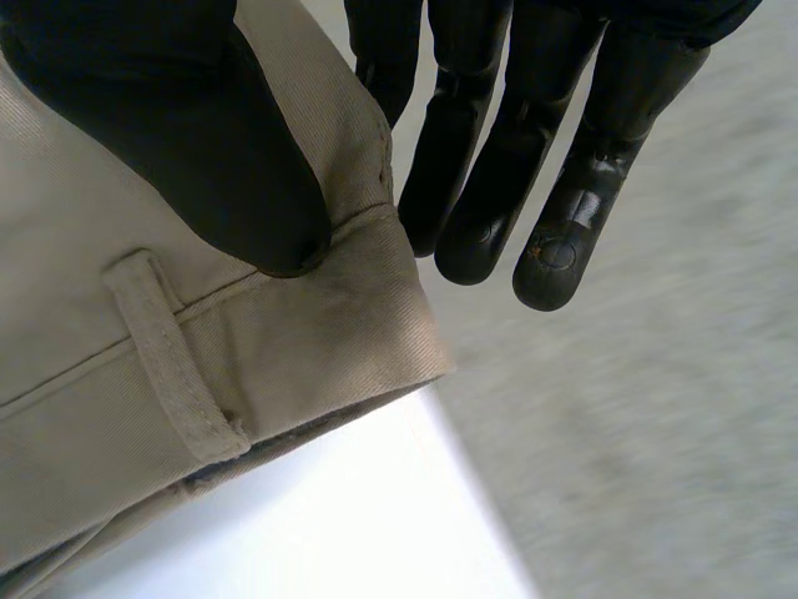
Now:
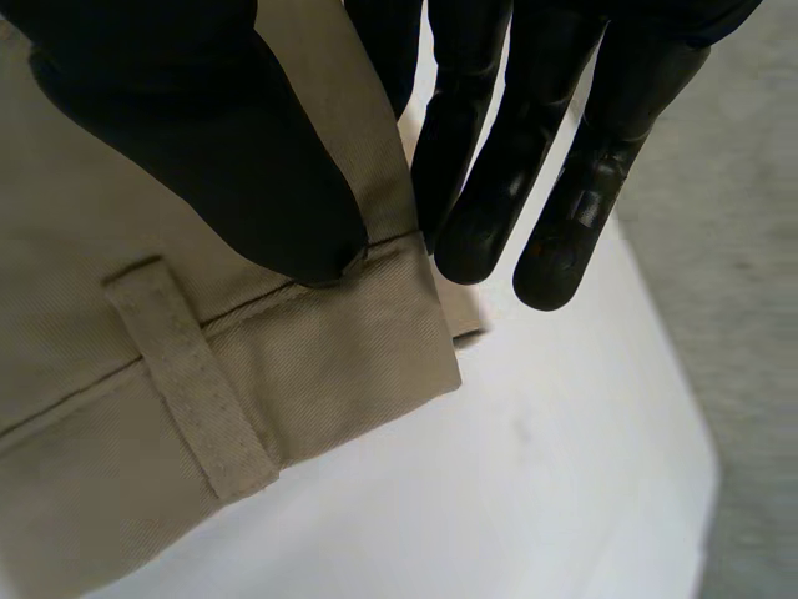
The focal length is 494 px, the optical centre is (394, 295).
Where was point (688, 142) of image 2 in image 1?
[511, 378]
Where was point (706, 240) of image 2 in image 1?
[541, 469]
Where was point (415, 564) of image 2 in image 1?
out of view
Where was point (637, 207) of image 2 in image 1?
[477, 436]
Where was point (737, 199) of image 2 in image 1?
[560, 431]
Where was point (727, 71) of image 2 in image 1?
[530, 319]
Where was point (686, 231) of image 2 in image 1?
[522, 461]
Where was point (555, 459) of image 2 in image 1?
out of view
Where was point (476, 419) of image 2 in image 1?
out of view
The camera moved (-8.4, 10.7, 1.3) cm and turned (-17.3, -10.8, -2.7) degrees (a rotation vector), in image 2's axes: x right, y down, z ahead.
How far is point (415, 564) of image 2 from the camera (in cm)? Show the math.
In image 1: out of view, so can't triangulate
Estimated depth ≈ 24.1 cm
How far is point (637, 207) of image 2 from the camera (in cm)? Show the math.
In image 1: (477, 436)
Lens distortion: small
With the camera's turn undone = (477, 436) rotated by (17.3, 10.8, 2.7) degrees = (569, 292)
Disparity in y = 292 - 207 = 85 px
Pixels from centre = 292 - 295 = -3 px
Depth = (focal length × move down - pixels from centre × move ahead) / disparity = (494 × 10.7 - (-3) × 1.3) / 85 = (5285.8 - (-3.9)) / 85 = 5289.7 / 85 = 62.2 cm
